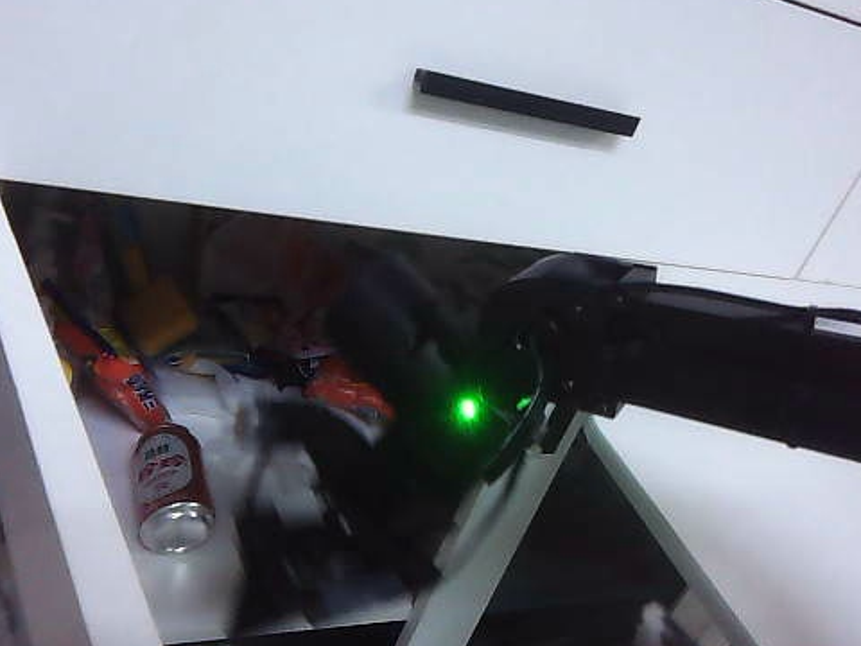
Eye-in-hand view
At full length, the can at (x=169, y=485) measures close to 12.1cm.
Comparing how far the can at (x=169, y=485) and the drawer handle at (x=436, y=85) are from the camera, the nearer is the drawer handle.
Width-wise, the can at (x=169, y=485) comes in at 6.4cm.
